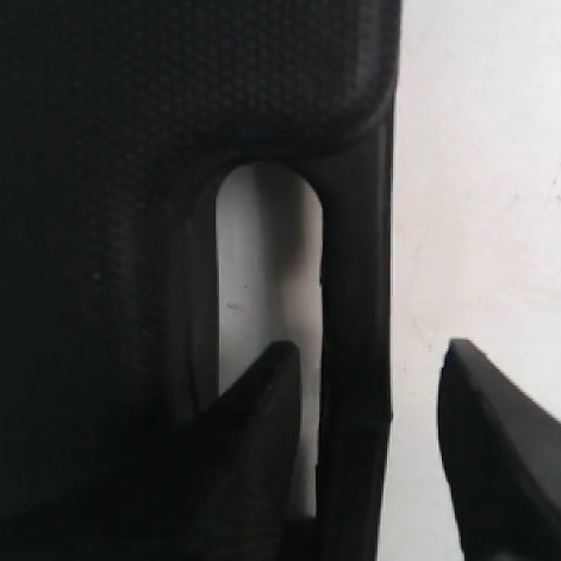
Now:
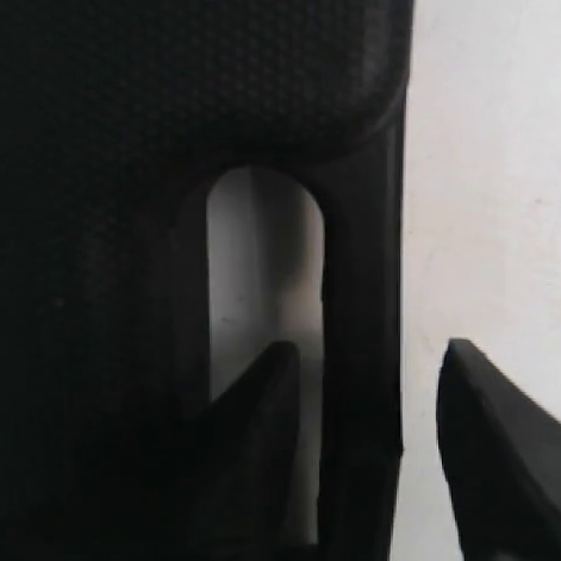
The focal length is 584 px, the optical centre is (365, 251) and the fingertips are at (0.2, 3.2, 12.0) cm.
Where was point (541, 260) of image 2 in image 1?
[519, 251]
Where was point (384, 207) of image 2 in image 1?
[375, 197]
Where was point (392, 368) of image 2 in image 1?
[383, 345]
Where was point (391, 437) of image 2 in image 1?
[382, 407]
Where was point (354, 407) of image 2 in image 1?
[349, 376]
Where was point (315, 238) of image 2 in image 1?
[313, 229]
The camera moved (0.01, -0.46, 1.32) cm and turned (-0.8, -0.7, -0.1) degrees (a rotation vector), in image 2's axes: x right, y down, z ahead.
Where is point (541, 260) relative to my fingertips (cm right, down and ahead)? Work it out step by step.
Match in image 1: (519, 251)
Lens distortion: small
With the camera's turn undone = (519, 251) rotated by (0.8, 0.7, 0.1) degrees = (527, 243)
Disparity in y = 243 - 260 = -17 px
Pixels from centre = 243 - 251 = -8 px
Depth = (focal length * move down - pixels from centre * move ahead) / disparity = (584 * (-0.46) - (-8) * 1.32) / (-17) = (-268.64 - (-10.56)) / (-17) = -258.08 / (-17) = 15.2 cm
Right of the camera = (x - centre x) * depth / focal length = (541 - 365) * 15.2 / 584 = 4.6 cm
Down from the camera = (y - centre y) * depth / focal length = (260 - 251) * 15.2 / 584 = 0.2 cm
Offset = (right, down, depth) - fingertips = (4.6, 0.2, 15.2) - (0.2, 3.2, 12.0) = (4.4, -3.0, 3.2) cm
Between the fingers? no
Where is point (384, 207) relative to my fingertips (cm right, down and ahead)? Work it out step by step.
Match in image 1: (375, 197)
Lens distortion: small
With the camera's turn undone = (375, 197) rotated by (0.8, 0.7, 0.1) degrees = (382, 189)
Disparity in y = 189 - 207 = -18 px
Pixels from centre = 189 - 251 = -62 px
Depth = (focal length * move down - pixels from centre * move ahead) / disparity = (584 * (-0.46) - (-62) * 1.32) / (-18) = (-268.64 - (-81.84)) / (-18) = -186.8 / (-18) = 10.4 cm
Right of the camera = (x - centre x) * depth / focal length = (384 - 365) * 10.4 / 584 = 0.3 cm
Down from the camera = (y - centre y) * depth / focal length = (207 - 251) * 10.4 / 584 = -0.8 cm
Offset = (right, down, depth) - fingertips = (0.3, -0.8, 10.4) - (0.2, 3.2, 12.0) = (0.1, -4.0, -1.6) cm
Between the fingers? no
